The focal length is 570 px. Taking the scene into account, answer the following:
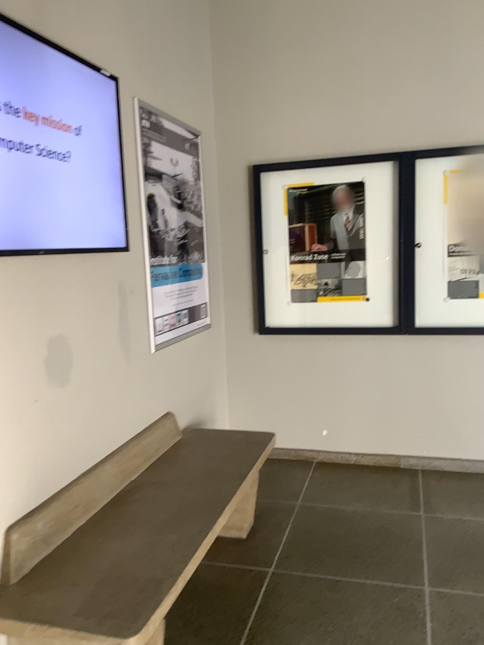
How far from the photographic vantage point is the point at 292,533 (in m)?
2.90

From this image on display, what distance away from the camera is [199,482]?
249 centimetres

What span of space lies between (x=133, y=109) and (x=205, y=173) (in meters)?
1.15

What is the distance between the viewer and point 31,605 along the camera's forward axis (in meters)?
1.68

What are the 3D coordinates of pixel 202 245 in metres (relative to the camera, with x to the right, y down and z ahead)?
(-0.25, -0.48, 3.54)

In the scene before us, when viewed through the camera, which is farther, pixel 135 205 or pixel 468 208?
pixel 468 208

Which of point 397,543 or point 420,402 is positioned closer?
point 397,543

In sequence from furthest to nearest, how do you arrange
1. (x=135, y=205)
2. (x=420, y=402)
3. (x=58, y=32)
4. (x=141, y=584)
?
1. (x=420, y=402)
2. (x=135, y=205)
3. (x=58, y=32)
4. (x=141, y=584)

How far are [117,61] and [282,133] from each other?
139 cm

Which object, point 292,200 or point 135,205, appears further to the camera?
point 292,200

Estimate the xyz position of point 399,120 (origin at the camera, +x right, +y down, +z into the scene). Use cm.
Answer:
(96, -123, 347)

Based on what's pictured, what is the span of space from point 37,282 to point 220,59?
2.41 m

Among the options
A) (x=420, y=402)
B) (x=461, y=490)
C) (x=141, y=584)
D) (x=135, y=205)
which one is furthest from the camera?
(x=420, y=402)

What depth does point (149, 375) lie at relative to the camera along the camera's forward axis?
9.43ft

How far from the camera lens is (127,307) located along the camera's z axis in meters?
2.66

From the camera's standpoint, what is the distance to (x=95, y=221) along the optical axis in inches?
89.3

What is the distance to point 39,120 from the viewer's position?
1.92 meters

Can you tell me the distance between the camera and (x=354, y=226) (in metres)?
3.64

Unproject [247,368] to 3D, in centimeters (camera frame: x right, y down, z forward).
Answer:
(4, 32, 395)

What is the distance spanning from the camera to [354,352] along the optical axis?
3.76 meters

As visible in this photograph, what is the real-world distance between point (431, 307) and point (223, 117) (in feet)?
6.00

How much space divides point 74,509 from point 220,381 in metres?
1.87

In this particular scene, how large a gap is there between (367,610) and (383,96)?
2825 mm
